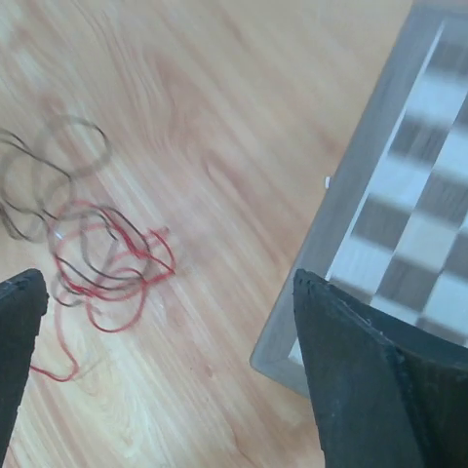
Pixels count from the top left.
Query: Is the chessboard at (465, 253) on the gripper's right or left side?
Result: Right.
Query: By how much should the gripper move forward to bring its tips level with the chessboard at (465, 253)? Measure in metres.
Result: 0.081 m.
